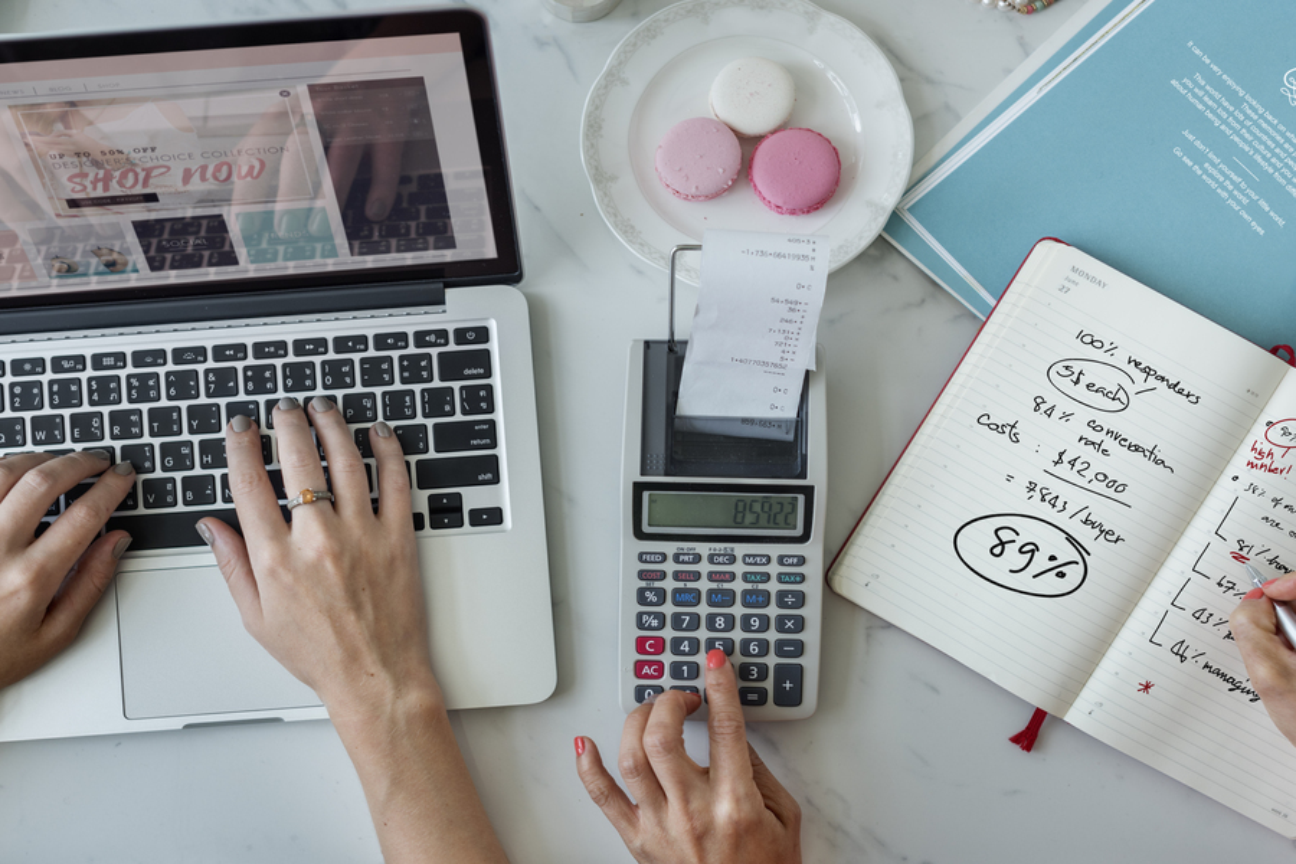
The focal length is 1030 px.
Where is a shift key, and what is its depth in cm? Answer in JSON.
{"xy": [457, 471], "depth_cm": 53.9}
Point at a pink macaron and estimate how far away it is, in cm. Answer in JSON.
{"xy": [795, 172], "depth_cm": 54.7}
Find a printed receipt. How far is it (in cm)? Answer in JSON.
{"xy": [753, 324], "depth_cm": 51.0}
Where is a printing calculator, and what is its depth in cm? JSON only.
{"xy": [719, 546], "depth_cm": 53.6}
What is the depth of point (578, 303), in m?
0.576
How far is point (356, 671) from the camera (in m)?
0.520
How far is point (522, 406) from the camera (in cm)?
54.3
